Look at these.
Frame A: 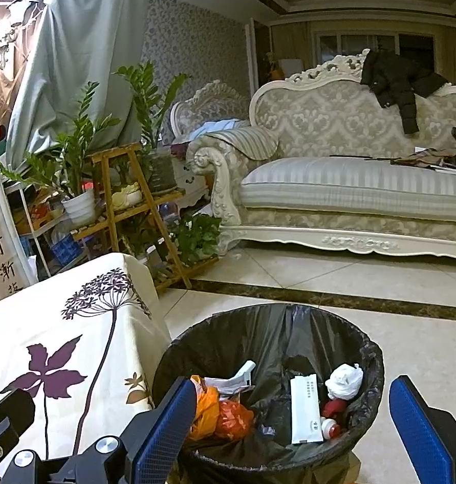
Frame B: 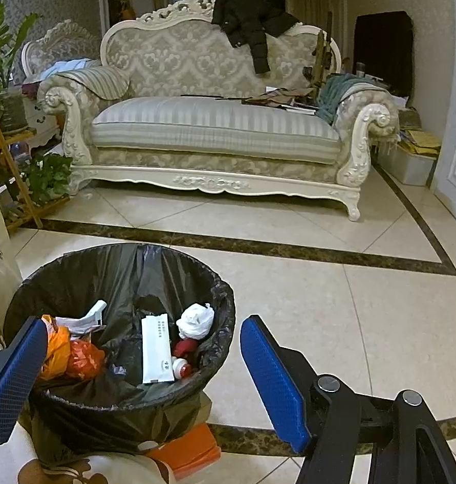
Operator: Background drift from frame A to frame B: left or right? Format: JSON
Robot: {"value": "left"}
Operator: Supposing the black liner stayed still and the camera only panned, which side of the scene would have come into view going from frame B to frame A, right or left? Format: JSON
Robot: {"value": "left"}
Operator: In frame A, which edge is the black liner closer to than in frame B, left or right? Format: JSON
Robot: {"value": "right"}
